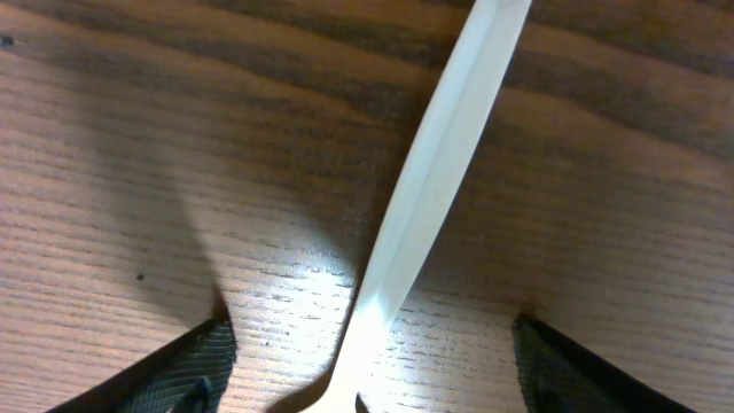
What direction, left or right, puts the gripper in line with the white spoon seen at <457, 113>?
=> Right
